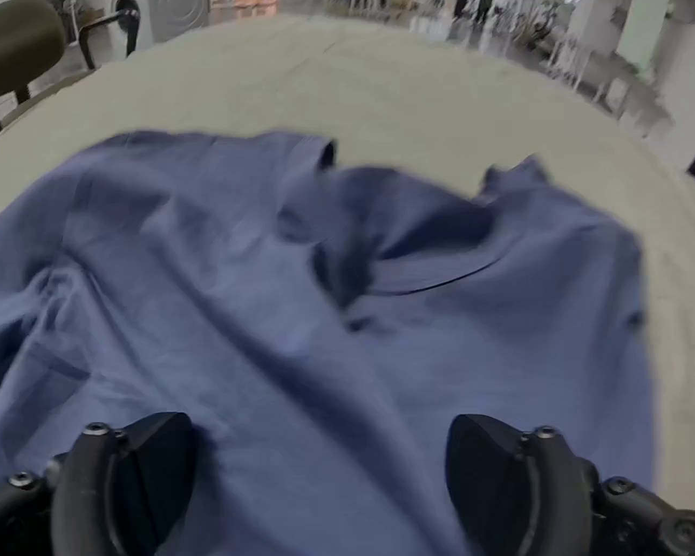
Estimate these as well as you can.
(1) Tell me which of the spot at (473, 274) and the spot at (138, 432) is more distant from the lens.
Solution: spot at (473, 274)
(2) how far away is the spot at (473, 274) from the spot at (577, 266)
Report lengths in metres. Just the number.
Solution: 0.081
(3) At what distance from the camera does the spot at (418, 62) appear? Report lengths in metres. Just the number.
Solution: 0.427
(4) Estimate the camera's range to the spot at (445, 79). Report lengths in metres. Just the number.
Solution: 0.383
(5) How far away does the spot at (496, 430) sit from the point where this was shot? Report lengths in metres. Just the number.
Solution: 0.093
